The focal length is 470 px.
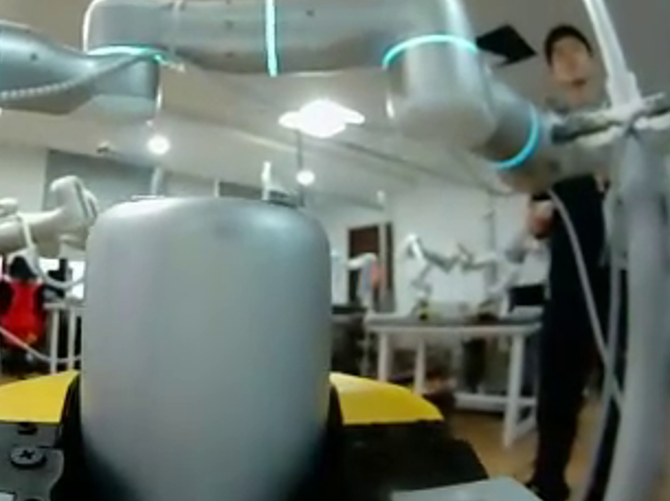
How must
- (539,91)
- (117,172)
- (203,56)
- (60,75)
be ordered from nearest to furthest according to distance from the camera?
1. (60,75)
2. (203,56)
3. (539,91)
4. (117,172)

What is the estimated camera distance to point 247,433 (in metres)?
0.08

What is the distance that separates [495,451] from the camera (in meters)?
2.44

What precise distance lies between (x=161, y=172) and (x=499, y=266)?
3.43 meters

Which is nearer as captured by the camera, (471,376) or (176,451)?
(176,451)

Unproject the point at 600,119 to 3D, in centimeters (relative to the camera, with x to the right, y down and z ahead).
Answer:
(48.1, -19.8, 70.0)

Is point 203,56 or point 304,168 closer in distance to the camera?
point 203,56

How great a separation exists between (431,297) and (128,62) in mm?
3705

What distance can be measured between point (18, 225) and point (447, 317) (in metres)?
3.19

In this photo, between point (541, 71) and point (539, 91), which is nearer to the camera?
point (541, 71)

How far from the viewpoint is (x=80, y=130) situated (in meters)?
4.01

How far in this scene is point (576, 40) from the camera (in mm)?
1326

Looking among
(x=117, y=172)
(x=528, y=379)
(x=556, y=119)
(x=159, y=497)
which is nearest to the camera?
(x=159, y=497)

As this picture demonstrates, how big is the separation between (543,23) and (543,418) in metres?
2.53

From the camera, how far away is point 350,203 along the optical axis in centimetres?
564.0

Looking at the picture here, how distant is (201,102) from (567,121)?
3.56 metres

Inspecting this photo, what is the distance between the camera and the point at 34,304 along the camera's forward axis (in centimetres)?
344.5

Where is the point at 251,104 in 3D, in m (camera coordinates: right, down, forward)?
(-0.701, -1.264, 3.847)

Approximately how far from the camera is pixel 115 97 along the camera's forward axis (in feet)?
1.52

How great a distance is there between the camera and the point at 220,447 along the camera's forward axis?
2.99 inches

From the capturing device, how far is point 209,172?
15.819 ft

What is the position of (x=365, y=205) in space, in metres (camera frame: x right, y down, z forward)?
(0.376, -0.531, 5.620)

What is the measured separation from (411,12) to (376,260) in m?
5.14
